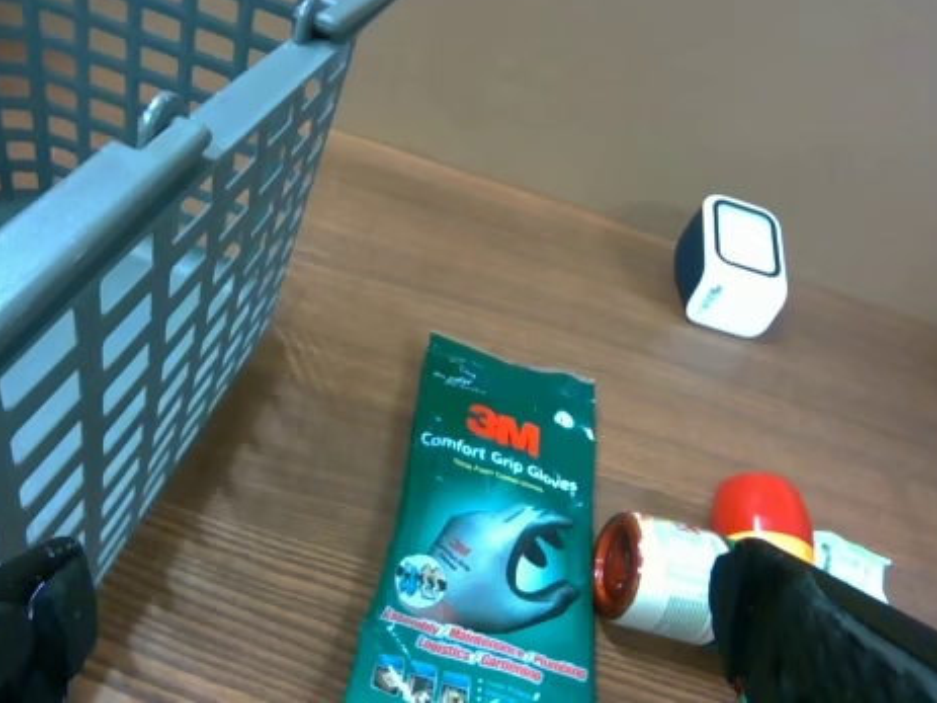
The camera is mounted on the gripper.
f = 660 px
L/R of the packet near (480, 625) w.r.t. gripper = right
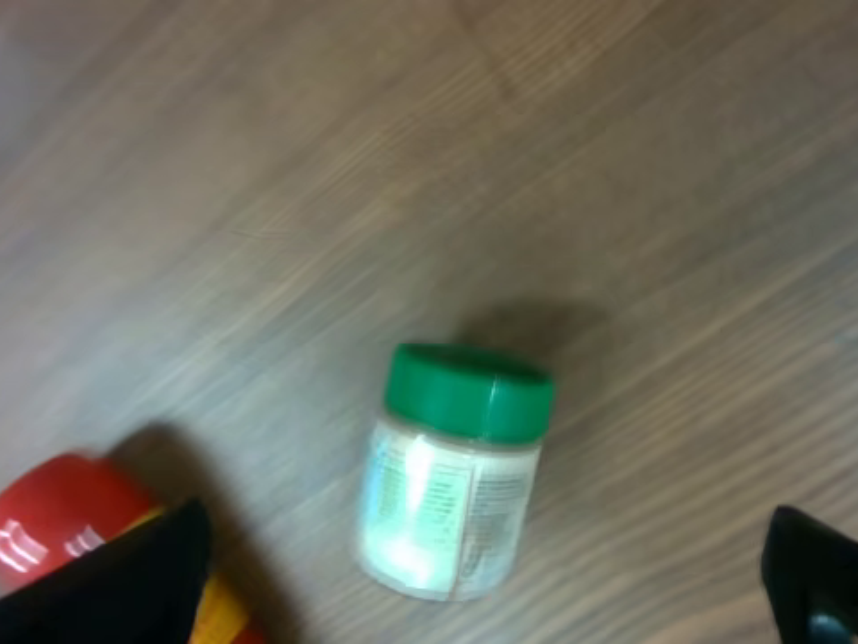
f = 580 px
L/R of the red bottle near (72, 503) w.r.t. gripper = left
